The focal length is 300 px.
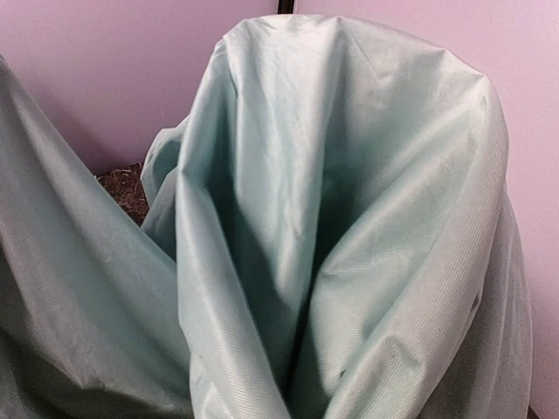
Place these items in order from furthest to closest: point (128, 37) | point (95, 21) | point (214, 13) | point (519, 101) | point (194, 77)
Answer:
point (194, 77)
point (214, 13)
point (128, 37)
point (95, 21)
point (519, 101)

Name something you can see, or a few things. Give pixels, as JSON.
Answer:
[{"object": "fabric", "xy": [332, 226]}]

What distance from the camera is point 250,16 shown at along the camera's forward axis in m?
0.644

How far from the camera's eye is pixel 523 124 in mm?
306

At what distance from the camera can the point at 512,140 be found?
0.331 m

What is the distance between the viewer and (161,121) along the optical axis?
71.4 cm

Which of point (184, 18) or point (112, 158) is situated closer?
point (184, 18)

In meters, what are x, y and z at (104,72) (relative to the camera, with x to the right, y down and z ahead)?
(-0.376, -0.309, 0.554)

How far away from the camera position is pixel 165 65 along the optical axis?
2.053 feet

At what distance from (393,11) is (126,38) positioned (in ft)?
1.810

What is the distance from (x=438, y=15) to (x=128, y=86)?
654 millimetres

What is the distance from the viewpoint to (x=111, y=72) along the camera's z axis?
0.563m

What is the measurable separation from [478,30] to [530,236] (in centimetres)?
31.9

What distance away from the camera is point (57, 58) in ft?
1.538

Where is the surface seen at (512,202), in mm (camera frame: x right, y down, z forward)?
(366, -12, 353)

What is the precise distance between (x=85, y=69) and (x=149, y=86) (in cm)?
16.6

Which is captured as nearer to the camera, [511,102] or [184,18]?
[511,102]

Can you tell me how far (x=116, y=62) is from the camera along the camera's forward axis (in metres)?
0.555
